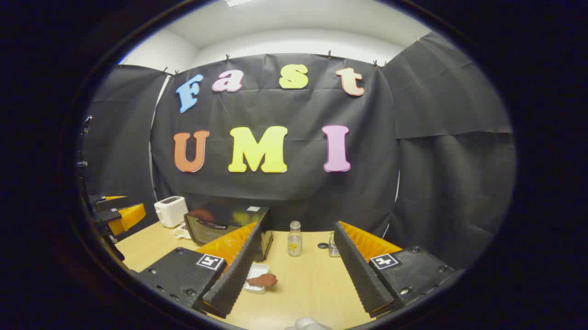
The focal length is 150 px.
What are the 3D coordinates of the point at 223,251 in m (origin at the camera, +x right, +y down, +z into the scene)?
(-0.051, 0.069, 0.084)

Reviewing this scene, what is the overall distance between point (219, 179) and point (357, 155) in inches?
31.88

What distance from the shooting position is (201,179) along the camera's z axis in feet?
2.548

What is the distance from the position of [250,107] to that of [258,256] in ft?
2.815

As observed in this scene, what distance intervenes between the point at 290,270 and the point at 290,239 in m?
0.140

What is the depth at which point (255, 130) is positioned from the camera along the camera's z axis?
2.608 feet

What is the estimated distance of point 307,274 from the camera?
0.383 metres

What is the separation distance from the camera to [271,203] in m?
0.807

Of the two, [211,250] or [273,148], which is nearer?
[211,250]

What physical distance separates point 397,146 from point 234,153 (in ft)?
3.246

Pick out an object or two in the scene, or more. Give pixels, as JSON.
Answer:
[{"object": "small white tray", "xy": [255, 277]}]

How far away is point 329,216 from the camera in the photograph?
2.651ft

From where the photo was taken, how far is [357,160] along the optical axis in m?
0.778

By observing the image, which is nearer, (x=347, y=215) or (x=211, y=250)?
(x=211, y=250)

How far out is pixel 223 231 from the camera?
1.449 ft

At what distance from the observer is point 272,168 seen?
0.804m

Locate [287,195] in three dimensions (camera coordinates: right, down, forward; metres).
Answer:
(-0.035, 0.163, 0.803)
